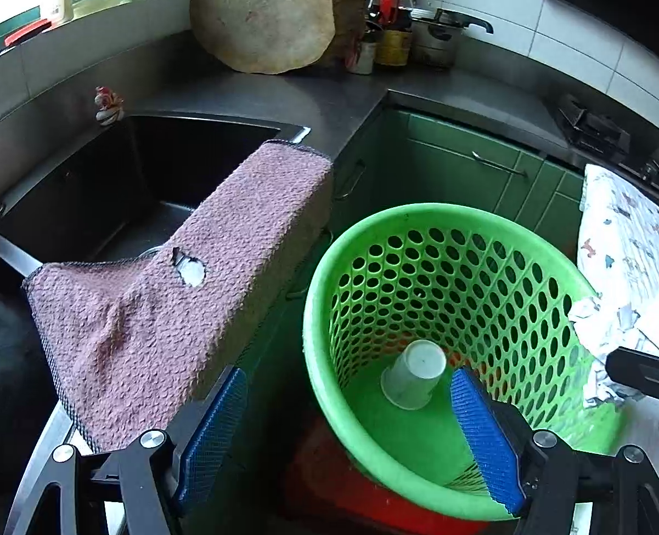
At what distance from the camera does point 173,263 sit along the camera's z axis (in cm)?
26.9

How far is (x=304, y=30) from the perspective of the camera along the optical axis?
1.830ft

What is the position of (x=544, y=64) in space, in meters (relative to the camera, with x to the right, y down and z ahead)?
(0.716, -0.711, 0.830)

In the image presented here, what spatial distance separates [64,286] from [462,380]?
32.1 centimetres

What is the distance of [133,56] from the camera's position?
1.725 feet

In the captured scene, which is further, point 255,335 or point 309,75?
point 309,75

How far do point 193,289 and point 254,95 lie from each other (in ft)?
1.511

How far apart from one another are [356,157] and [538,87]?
2.878ft

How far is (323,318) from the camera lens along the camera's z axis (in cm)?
21.6

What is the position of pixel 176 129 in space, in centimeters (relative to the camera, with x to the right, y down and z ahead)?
(-25.9, -23.5, 49.8)

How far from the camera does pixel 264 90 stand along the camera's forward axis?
0.583 m

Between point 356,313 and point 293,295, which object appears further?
point 293,295

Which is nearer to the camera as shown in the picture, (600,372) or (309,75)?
(600,372)

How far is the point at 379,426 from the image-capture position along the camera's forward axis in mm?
396

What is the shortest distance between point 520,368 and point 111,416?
15.51 inches

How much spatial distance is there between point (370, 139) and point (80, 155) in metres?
0.536

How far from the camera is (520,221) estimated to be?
747mm

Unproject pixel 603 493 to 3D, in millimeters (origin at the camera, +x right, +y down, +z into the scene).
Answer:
(67, 55, 48)

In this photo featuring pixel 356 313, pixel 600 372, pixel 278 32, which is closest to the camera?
pixel 600 372

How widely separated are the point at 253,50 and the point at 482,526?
94.7 centimetres

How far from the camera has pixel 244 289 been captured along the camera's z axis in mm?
261

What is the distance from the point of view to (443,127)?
66.8cm

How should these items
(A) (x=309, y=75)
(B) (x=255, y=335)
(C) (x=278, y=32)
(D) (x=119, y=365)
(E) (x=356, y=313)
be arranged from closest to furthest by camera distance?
1. (D) (x=119, y=365)
2. (B) (x=255, y=335)
3. (E) (x=356, y=313)
4. (C) (x=278, y=32)
5. (A) (x=309, y=75)
